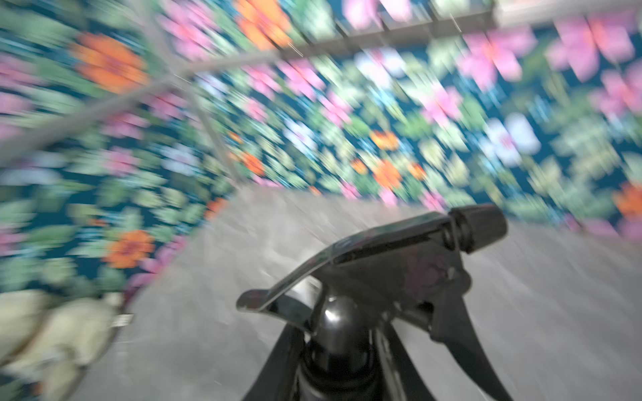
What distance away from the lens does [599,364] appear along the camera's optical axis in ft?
1.081

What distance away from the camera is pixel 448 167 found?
52.3 centimetres

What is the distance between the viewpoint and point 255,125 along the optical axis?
2.266ft

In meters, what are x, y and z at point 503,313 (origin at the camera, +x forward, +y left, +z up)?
(0.401, -0.305, -0.196)

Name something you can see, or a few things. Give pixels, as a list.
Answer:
- black nozzle (400, 264)

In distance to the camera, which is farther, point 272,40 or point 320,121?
point 320,121

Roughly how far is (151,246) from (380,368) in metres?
0.821

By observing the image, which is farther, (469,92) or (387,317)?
(469,92)

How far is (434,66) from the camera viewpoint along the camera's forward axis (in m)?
0.412

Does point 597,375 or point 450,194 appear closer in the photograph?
point 597,375

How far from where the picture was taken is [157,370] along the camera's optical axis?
457 mm

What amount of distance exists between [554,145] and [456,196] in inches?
7.81

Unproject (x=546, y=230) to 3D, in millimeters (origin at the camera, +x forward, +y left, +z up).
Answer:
(496, -473, -72)

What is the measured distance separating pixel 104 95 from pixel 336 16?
1.898 feet

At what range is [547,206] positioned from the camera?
0.484 metres

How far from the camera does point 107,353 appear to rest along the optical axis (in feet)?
1.666

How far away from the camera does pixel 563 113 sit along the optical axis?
1.241ft

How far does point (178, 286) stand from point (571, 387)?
0.797 meters
